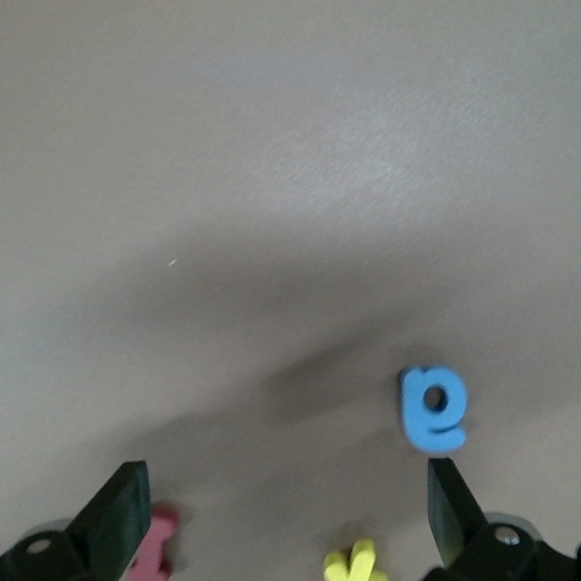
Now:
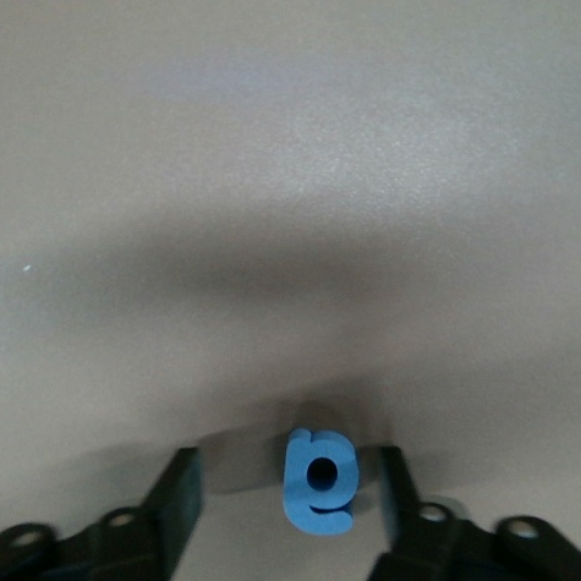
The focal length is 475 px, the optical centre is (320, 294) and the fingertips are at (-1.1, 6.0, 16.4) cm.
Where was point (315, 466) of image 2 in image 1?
[429, 393]
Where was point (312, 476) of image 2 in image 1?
[426, 402]
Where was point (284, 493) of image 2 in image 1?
[404, 419]
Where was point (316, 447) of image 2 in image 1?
[427, 377]
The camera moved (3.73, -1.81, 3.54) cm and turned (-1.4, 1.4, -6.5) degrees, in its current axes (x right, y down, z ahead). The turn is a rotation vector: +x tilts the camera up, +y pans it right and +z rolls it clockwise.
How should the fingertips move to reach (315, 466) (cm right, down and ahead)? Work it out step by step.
In image 1: (429, 393)
Lens distortion: small
With the camera's turn undone = (429, 393) rotated by (1.4, -1.4, 6.5) degrees = (405, 391)
Shift in x = 405 − 315 = 90 px
Pixels from centre = 405 − 320 = 85 px
Depth = (focal length × move right − pixels from centre × move ahead) ÷ shift = (475 × 3.73 − 85 × 3.54) ÷ 90 = (1771.75 − 300.9) ÷ 90 = 1470.85 ÷ 90 = 16.3 cm
Right of the camera = (x − centre x) × depth ÷ focal length = (315 − 320) × 16.3 ÷ 475 = -0.2 cm
Down from the camera = (y − centre y) × depth ÷ focal length = (466 − 294) × 16.3 ÷ 475 = 5.9 cm
From the fingertips = (right, down, depth) − fingertips = (-0.2, 5.9, 16.3) − (-1.1, 6.0, 16.4) = (0.9, -0.1, -0.1) cm
Between the fingers? yes
